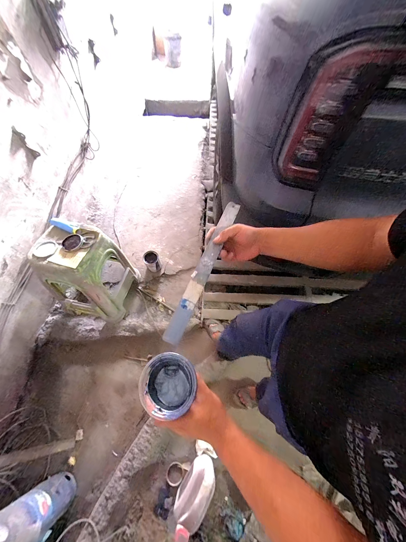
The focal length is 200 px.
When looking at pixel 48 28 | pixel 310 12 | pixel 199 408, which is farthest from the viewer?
pixel 48 28

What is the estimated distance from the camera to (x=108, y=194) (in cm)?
187.6

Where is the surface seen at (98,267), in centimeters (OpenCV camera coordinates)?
(-53.0, -1.8, 100.7)

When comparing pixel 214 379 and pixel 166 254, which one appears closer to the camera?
pixel 214 379

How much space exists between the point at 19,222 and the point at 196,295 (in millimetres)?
1273

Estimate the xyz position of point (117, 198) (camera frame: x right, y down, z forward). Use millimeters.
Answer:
(-838, -713, 1948)

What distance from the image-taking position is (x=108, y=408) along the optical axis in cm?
114.5

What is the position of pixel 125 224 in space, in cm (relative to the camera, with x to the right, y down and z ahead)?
(-67.9, -40.5, 173.6)

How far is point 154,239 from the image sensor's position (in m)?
1.716

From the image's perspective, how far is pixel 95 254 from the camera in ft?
3.243

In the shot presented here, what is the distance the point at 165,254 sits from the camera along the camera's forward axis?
5.206ft

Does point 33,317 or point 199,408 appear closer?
point 199,408

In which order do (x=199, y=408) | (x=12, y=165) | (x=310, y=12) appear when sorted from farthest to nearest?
(x=12, y=165) → (x=310, y=12) → (x=199, y=408)

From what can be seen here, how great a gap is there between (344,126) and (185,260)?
4.048 feet

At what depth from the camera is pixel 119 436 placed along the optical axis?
1073mm

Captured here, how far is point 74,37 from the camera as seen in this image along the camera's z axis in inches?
64.74

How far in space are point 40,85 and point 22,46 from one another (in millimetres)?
158

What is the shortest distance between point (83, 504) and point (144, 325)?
33.73 inches

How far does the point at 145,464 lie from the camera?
0.979 m

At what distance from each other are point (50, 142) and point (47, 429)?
176.0 centimetres

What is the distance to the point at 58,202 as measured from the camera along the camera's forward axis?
53.70 inches

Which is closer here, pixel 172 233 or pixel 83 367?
pixel 83 367

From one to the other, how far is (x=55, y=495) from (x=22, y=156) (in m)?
1.670
